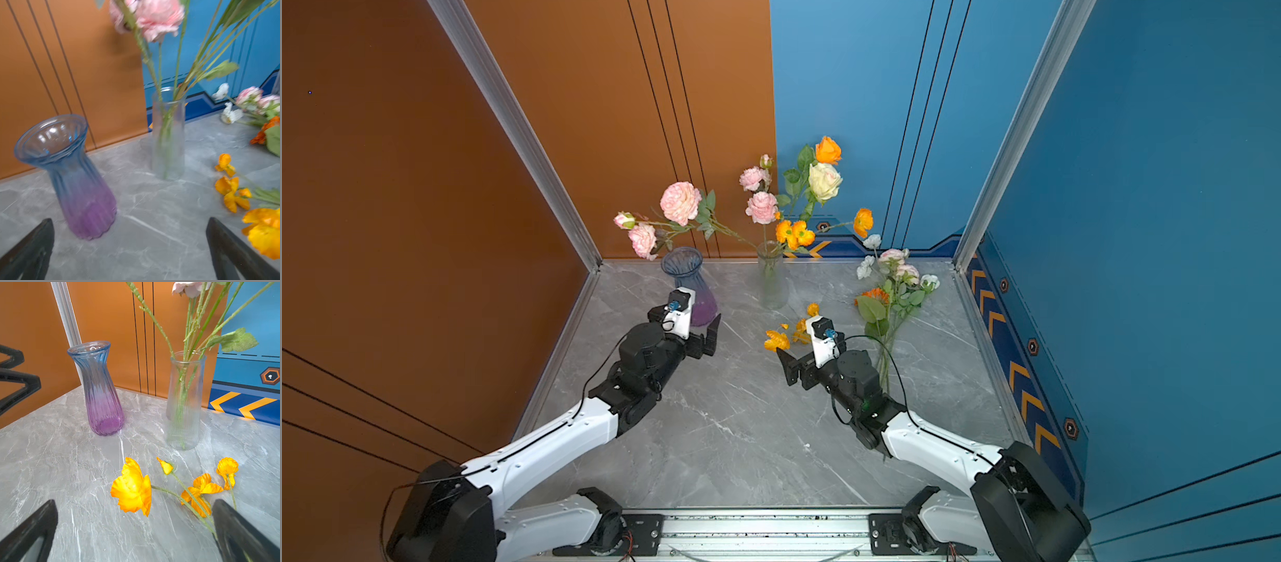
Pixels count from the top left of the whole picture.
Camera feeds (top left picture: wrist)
Estimate how far the largest yellow-orange bloom at pixel (278, 232) sits to the left or right of the gripper tips. Report lengths in cm. A rough figure will do. Just the number. Positive means right.
Answer: 17
Depth reading at the blue-purple vase at pixel (79, 184)? Report lengths in cm. A rough figure will do. Just the number.
Answer: 26
Guess how far the largest yellow-orange bloom at pixel (278, 232) is from the lens. Report lengths in cm. A rough figure will do. Just the number.
Answer: 18
How should I move, left or right, to get my gripper in line with the blue-purple vase at pixel (79, 184)?
Answer: left
